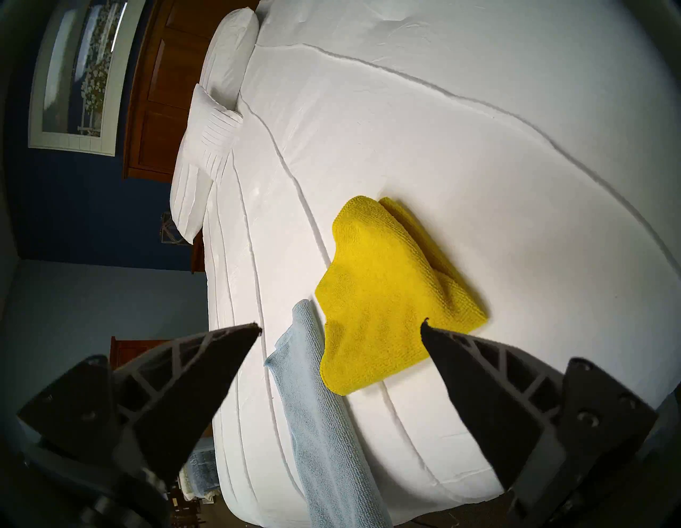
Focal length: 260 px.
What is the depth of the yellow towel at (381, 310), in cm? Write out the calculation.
Physical span ≈ 13.2 cm
Edges: (332, 228), (413, 364)
Span in the image = √((413 - 332)² + (364 - 228)²) = 158 px
Distance from the camera = focal length × physical span / span in the image = 260 × 13.2 / 158 = 21.7 cm
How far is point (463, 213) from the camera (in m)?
0.182
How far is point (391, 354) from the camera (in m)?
0.182
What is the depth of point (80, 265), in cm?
211.1
